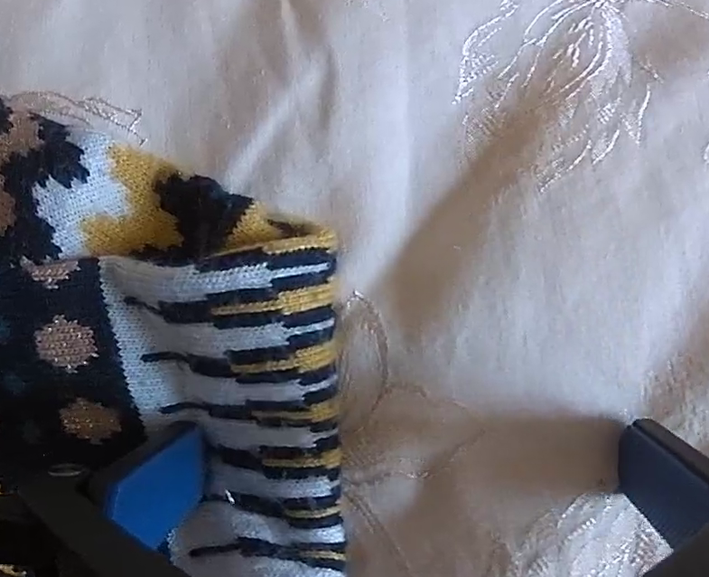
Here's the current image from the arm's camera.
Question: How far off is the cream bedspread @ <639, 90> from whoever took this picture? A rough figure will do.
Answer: 15 centimetres

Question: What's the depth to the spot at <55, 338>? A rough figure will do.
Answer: 12 centimetres

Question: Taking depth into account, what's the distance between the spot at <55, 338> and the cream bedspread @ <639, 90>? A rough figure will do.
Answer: 14 centimetres

